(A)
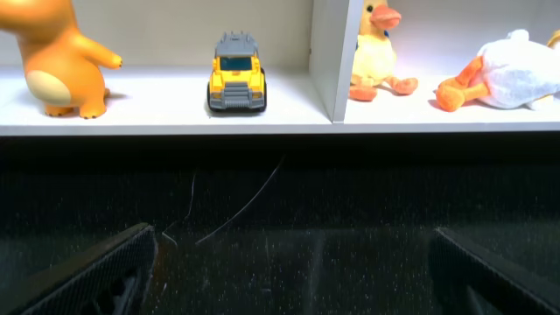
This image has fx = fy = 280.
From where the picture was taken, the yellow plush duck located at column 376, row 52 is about 13 in away.
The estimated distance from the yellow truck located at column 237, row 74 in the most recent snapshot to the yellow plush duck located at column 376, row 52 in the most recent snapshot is 7 in.
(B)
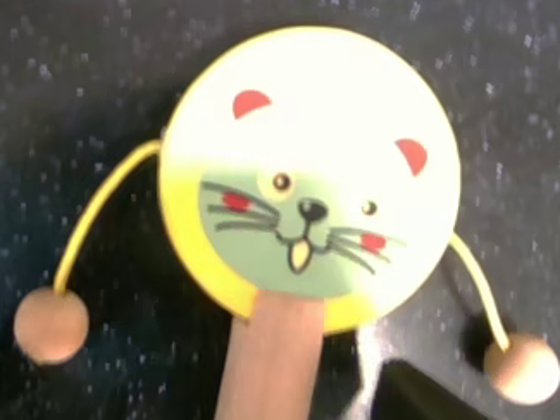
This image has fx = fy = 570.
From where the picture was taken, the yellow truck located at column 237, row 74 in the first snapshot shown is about 11 in away.
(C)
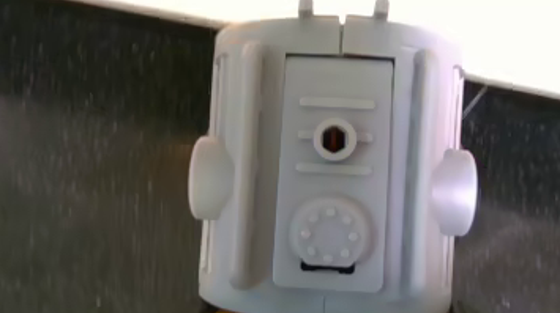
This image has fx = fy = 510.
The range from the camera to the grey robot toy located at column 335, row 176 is 3 in.
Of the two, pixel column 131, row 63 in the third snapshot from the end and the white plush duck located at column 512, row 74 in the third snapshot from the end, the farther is pixel column 131, row 63 in the third snapshot from the end.
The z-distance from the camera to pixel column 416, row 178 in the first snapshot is 15 in.
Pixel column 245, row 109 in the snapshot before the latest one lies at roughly 3 in from the camera.
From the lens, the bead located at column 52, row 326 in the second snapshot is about 3 in away.
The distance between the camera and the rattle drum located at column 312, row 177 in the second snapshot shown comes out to 3 in.
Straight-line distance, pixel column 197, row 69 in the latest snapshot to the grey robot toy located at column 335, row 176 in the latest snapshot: 9 in.
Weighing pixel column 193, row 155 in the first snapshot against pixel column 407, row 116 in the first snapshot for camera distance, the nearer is pixel column 407, row 116 in the first snapshot.
